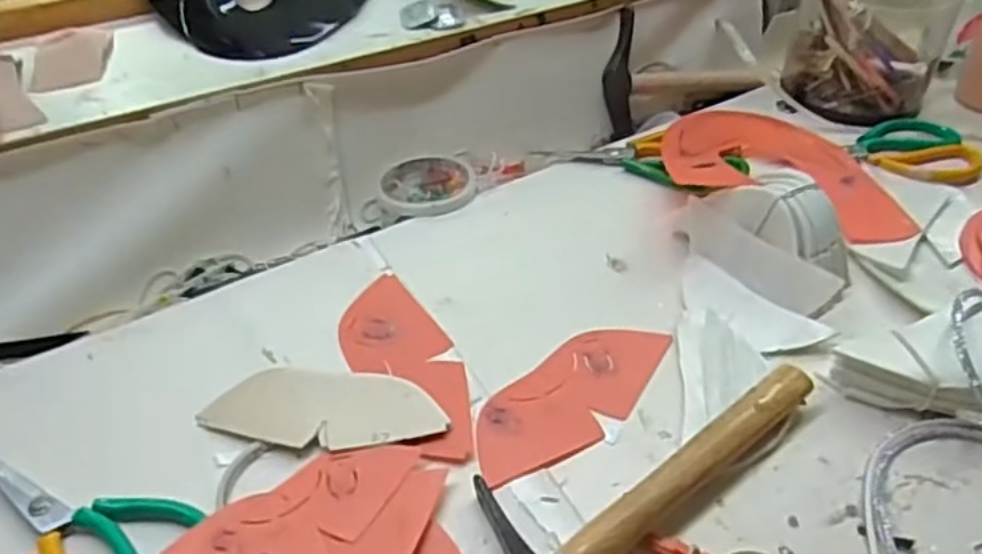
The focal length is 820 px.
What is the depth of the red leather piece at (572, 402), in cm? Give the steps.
Endpoints: (482, 474), (671, 335)
True span ≈ 15.6 cm
Span in pixels = √((671 − 482)² + (474 − 335)²) = 235 px
Depth = focal length × true span / span in pixels = 820 × 15.6 / 235 = 54.4 cm
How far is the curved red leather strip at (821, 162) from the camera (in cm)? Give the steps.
Endpoints: (662, 137), (919, 229)
True span ≈ 24.4 cm
Span in pixels = √((919 − 662)² + (229 − 137)²) = 273 px
Depth = focal length × true span / span in pixels = 820 × 24.4 / 273 = 73.3 cm
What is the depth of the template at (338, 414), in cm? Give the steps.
Endpoints: (203, 409), (448, 427)
True span ≈ 16.0 cm
Span in pixels = √((448 − 203)² + (427 − 409)²) = 246 px
Depth = focal length × true span / span in pixels = 820 × 16.0 / 246 = 53.3 cm
